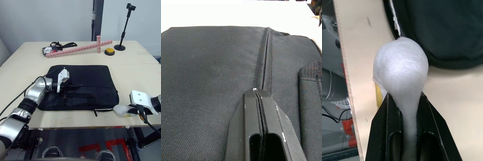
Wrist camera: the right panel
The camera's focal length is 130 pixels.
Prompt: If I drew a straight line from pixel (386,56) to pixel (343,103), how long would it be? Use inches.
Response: Straight line: 15.3 in.

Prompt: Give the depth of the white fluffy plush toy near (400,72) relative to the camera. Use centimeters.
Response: It's roughly 6.6 cm from the lens.

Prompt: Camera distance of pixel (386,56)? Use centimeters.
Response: The depth is 7.6 cm.

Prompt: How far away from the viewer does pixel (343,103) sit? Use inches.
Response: Its depth is about 16.0 in.

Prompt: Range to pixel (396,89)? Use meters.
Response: 0.067 m from the camera.

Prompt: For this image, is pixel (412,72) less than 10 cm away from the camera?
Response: Yes

